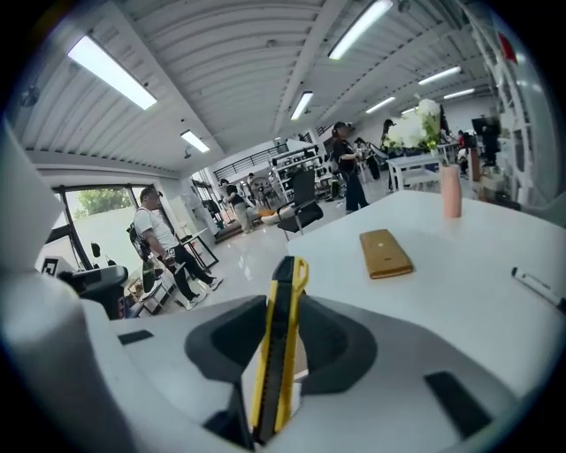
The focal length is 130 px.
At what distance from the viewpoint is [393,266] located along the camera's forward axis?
0.184 meters

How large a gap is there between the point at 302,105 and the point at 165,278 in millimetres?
4754

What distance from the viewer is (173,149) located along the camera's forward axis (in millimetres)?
2427

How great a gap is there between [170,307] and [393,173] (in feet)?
13.488

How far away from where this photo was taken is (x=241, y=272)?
1.947 m

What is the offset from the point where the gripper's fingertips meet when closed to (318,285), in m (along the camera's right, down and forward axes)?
(0.076, 0.060, 0.144)

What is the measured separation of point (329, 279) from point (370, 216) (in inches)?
11.91

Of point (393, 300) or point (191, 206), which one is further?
point (191, 206)

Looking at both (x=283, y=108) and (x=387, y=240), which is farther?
(x=283, y=108)

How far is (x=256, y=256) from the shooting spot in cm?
229.0

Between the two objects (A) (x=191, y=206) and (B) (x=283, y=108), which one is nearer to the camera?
(B) (x=283, y=108)

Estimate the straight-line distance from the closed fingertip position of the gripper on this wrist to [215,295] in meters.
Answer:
1.983

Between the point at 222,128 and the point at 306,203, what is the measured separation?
3.151m

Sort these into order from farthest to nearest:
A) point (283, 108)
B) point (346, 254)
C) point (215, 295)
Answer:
point (283, 108), point (215, 295), point (346, 254)

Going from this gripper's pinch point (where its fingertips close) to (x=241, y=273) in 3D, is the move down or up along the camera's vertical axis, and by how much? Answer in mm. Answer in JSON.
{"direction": "down", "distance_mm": 628}

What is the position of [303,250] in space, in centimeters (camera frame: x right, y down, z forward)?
(5.9, 6.6, 39.7)

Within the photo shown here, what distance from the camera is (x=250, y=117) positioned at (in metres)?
2.805

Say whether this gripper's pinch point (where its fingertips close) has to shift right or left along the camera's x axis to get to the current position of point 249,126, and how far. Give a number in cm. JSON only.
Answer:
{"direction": "left", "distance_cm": 99.2}

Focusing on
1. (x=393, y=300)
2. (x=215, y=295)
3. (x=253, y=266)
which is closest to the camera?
(x=393, y=300)

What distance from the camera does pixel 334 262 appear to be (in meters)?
0.294

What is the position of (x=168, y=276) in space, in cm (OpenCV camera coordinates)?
(-239.3, 98.2, 216.3)

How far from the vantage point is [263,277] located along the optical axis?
1654 millimetres

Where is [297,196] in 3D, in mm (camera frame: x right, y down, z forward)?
(193, -466, 1898)

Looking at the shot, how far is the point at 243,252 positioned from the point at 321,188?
128.40 inches

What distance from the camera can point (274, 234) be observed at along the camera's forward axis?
296.5 cm

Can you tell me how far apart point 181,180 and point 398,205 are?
574.8 cm

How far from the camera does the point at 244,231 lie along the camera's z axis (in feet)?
12.798
